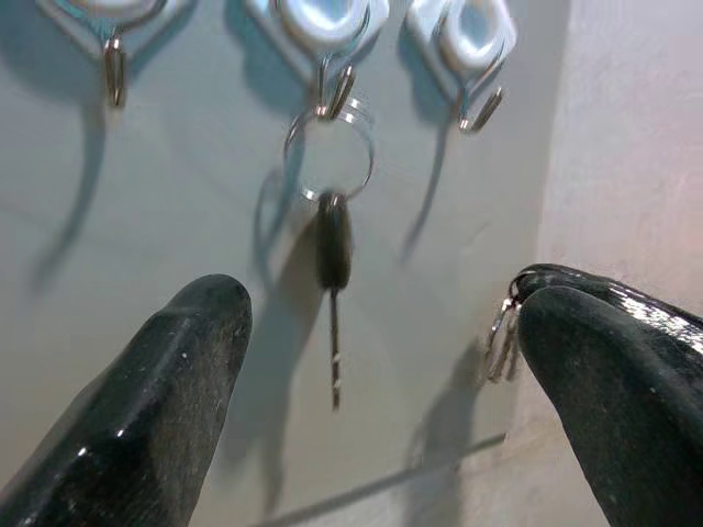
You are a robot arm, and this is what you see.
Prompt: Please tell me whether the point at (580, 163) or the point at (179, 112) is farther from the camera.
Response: The point at (580, 163)

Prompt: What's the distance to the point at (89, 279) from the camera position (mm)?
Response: Approx. 132 mm

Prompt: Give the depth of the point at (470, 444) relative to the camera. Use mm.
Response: Approx. 241 mm

